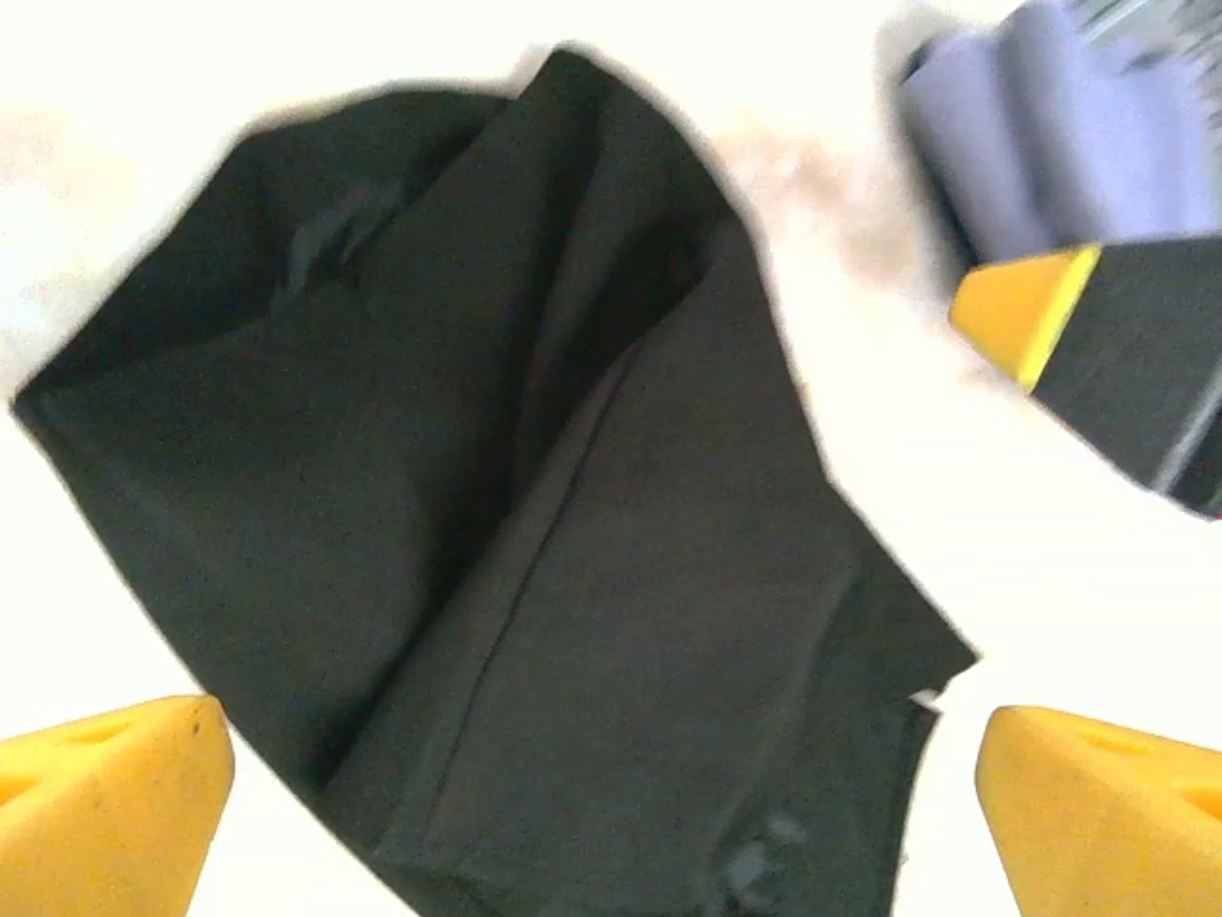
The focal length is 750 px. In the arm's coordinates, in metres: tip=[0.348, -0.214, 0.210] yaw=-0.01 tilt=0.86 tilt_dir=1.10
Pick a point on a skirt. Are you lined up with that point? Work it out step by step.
Skirt: at (537, 556)
Going straight down, the gripper lands at: (345, 705)
Offset right in the image: about 0.062 m
Offset up in the image: about 0.055 m
Image right, in the arm's axes = (cos(yaw), sin(yaw)) = (cos(-0.01), sin(-0.01)) = (1.000, -0.010)
Image up, in the arm's axes = (-sin(yaw), cos(yaw)) = (0.010, 1.000)
Move = offset right * image right + offset up * image up = 0.062 * (1.000, -0.010) + 0.055 * (0.010, 1.000) = (0.063, 0.054) m
Goal = tip + move = (0.348, -0.214) + (0.063, 0.054) = (0.411, -0.160) m
Length of the move = sqrt(0.063^2 + 0.054^2) = 0.083 m
Lined up (within 0.02 m)? 0.083 >= 0.02, so no
